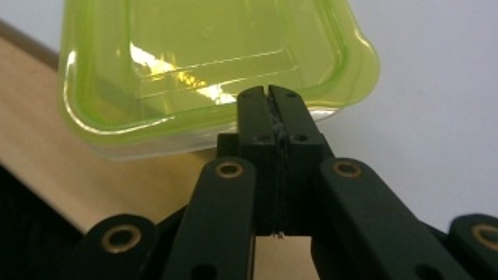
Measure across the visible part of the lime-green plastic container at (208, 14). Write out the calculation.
Physical span ≈ 16.0 cm
Edges: (64, 32), (359, 32)
Span in pixels = 359 - 64 = 295 px
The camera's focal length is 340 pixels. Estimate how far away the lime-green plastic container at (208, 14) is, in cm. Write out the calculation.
Distance = focal length × physical span / span in pixels = 340 × 16.0 / 295 = 18.4 cm
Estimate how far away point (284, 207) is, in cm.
7.8
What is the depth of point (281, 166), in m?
0.078
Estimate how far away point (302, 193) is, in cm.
7.8
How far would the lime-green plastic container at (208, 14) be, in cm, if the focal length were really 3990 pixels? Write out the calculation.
Distance = focal length × physical span / span in pixels = 3990 × 16.0 / 295 = 216.4 cm
